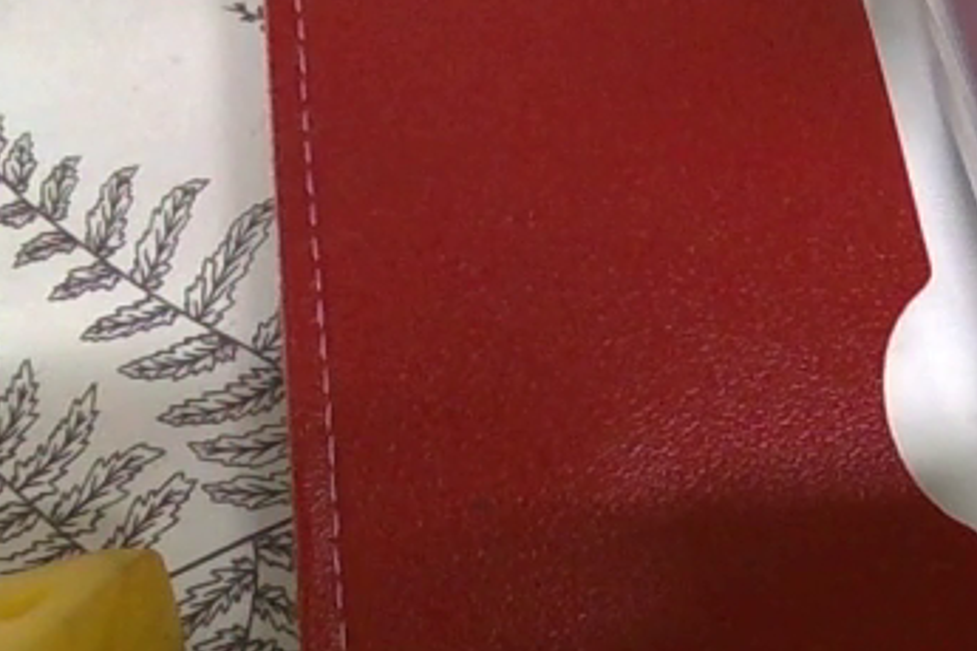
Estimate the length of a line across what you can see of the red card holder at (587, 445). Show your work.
Actual span ≈ 5.2 cm
Opposite edges: (290, 414), (881, 381)
Span in pixels = √((881 - 290)² + (414 - 381)²) = 592 px
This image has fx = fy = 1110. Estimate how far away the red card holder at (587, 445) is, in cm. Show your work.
Distance from the camera = focal length × actual span / span in pixels = 1110 × 5.2 / 592 = 9.8 cm
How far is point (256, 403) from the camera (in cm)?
10.2
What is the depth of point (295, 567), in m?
0.091
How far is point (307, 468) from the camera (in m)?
0.092
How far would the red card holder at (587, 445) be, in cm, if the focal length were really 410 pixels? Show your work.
Distance from the camera = focal length × actual span / span in pixels = 410 × 5.2 / 592 = 3.6 cm
